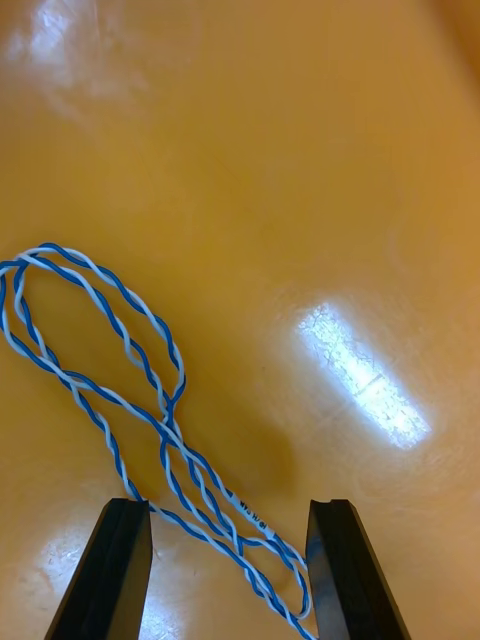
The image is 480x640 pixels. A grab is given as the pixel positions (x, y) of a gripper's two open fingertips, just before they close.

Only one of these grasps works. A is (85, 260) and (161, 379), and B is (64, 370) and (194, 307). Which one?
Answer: B

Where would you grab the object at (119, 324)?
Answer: [[84, 371], [176, 316]]

